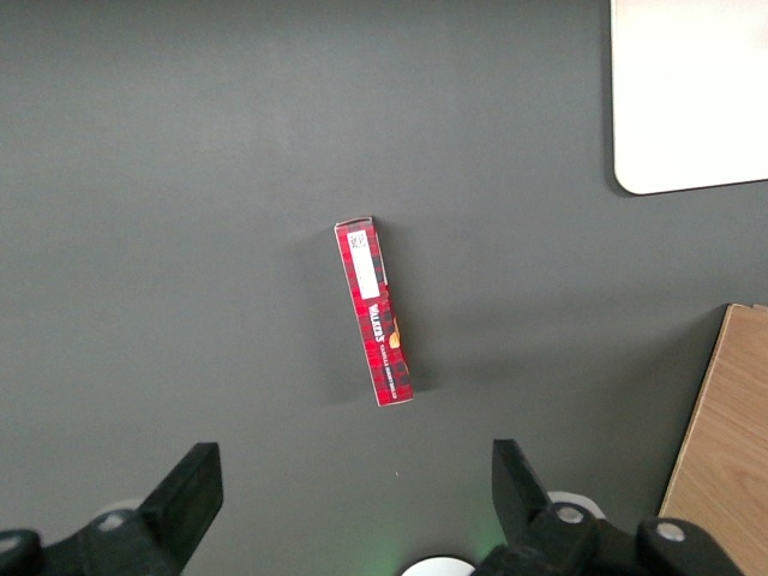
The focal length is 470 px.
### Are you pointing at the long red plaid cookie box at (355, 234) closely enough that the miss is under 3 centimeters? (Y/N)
N

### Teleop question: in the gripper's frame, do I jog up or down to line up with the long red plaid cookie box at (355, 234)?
up

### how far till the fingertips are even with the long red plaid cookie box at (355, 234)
0.350 meters

